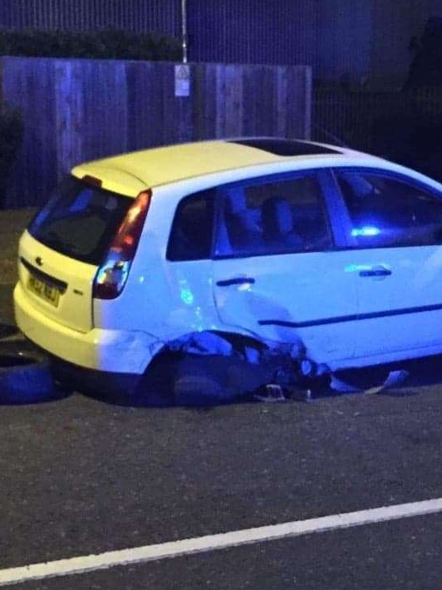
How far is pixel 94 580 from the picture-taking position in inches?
189

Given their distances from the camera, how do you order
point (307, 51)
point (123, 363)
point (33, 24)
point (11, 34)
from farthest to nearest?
point (307, 51) > point (33, 24) > point (11, 34) > point (123, 363)

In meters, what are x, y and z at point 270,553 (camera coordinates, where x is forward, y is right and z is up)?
(5.08, 0.22, -1.15)

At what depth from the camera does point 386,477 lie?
238 inches

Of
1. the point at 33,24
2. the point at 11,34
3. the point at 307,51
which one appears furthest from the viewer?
the point at 307,51

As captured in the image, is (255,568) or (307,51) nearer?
(255,568)

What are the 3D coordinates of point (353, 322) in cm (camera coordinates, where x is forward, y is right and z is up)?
(749, 86, -18)

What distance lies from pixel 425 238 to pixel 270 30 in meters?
21.5

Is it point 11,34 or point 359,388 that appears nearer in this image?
point 359,388

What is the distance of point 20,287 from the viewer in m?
7.88

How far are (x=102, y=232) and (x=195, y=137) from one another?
985cm

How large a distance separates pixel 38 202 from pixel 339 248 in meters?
8.91

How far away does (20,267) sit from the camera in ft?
25.9

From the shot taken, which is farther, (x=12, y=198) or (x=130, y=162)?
(x=12, y=198)

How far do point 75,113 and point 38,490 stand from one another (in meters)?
10.4

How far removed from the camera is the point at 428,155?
23.6 m

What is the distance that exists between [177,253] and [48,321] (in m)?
0.98

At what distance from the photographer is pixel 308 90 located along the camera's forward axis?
17.6 meters

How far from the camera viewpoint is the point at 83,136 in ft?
51.8

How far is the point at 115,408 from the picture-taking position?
23.9 ft

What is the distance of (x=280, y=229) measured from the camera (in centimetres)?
732

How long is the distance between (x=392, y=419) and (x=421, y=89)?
60.6 ft

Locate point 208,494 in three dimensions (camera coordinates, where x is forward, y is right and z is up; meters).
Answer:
(5.78, -0.06, -1.00)
